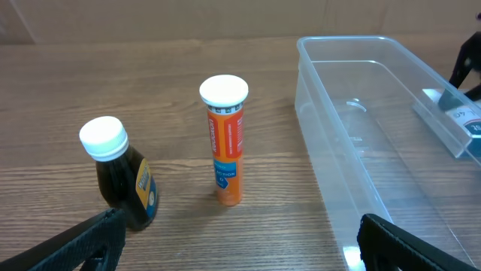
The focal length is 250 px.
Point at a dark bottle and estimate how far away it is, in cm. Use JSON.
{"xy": [128, 187], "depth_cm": 19.6}
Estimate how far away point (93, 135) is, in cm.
17.0
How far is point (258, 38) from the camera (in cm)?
57.1
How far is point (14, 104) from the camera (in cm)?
38.5
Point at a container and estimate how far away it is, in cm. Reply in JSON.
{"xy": [391, 175], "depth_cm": 28.2}
